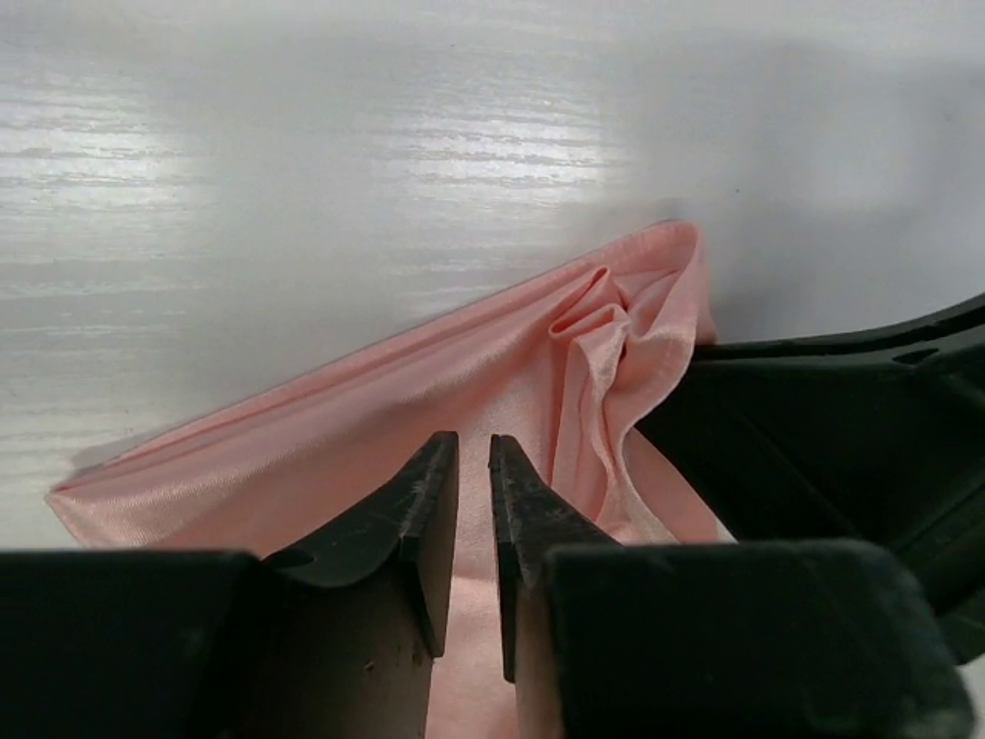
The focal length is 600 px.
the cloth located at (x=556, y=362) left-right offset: 2.4 centimeters right
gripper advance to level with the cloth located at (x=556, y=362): 3.5 centimeters
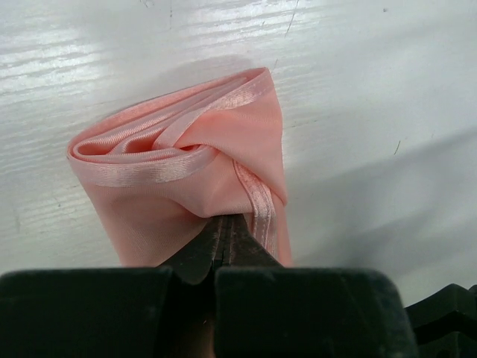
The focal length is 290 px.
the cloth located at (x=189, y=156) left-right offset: 1.5 centimeters left
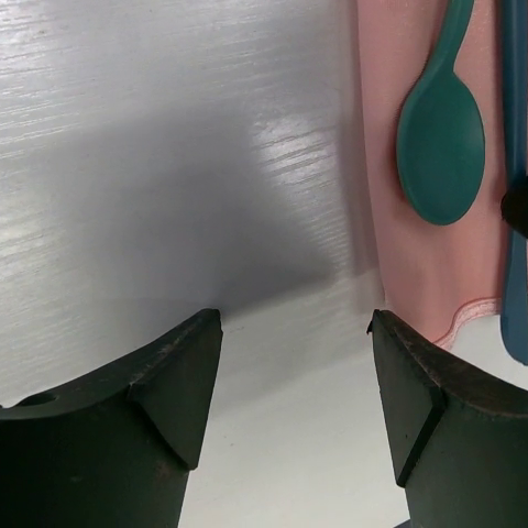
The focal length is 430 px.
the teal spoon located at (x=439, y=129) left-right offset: 4.9 centimeters right
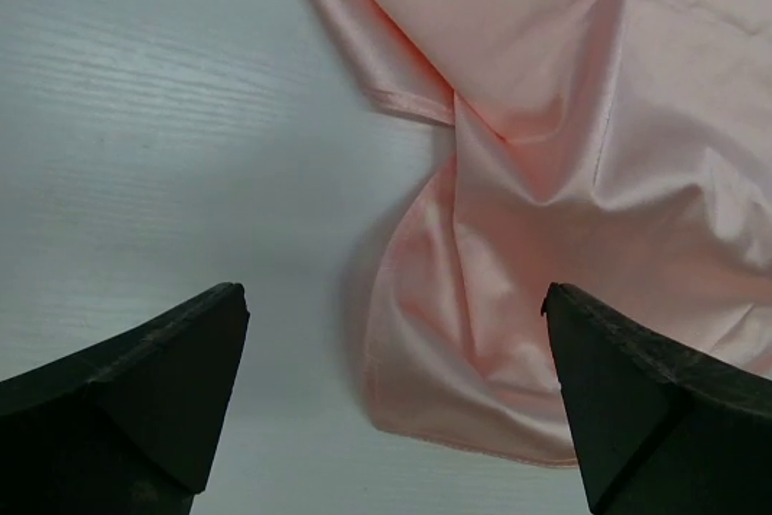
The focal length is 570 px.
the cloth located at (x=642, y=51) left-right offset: 11.3 centimeters right
